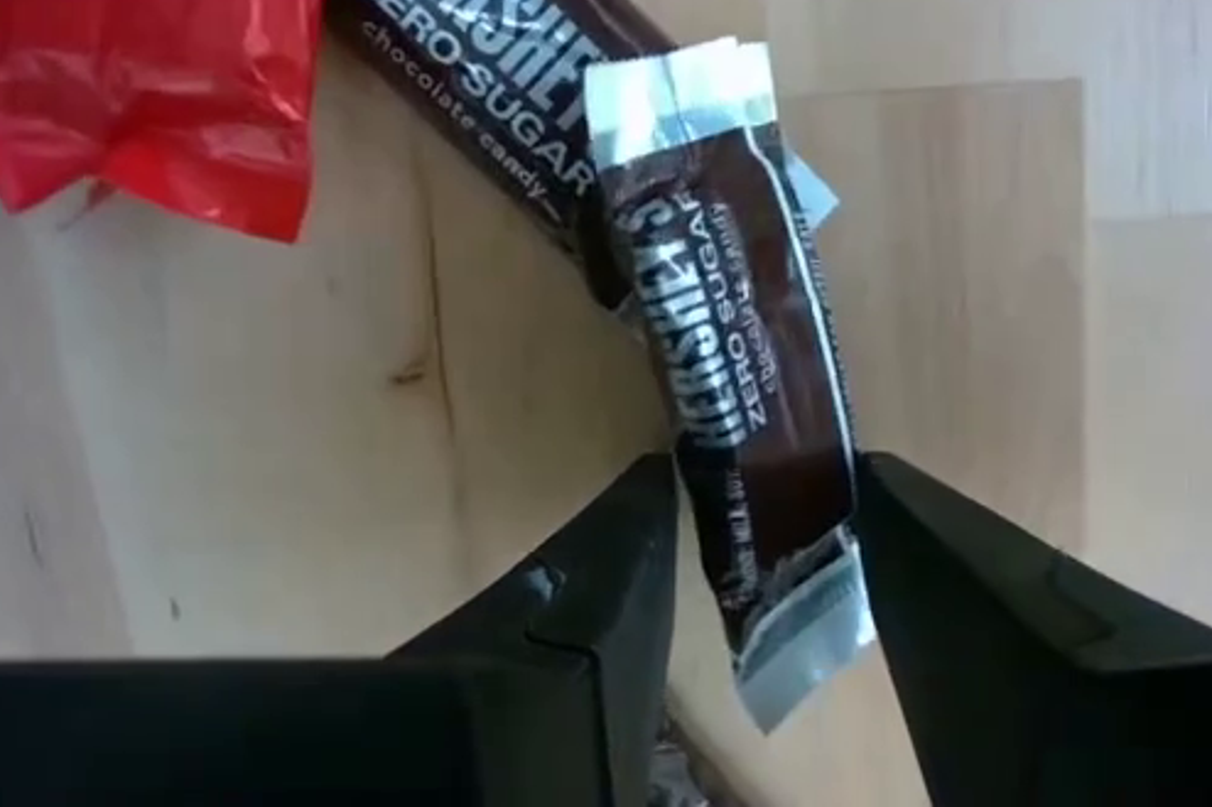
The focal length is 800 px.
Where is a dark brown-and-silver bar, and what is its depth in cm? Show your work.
Pixel: (720, 378)
Endpoints: (666, 56), (820, 680)
Size in the image = sqrt((820 - 666)**2 + (680 - 56)**2) = 643 px
Physical size ~ 7.7 cm
Depth = focal length * physical size / size in the image = 800 * 7.7 / 643 = 9.6 cm
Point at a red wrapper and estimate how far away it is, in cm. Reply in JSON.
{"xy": [150, 47], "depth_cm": 7.5}
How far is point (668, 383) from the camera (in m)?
0.092
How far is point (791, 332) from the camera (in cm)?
9.3
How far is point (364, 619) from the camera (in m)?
0.106
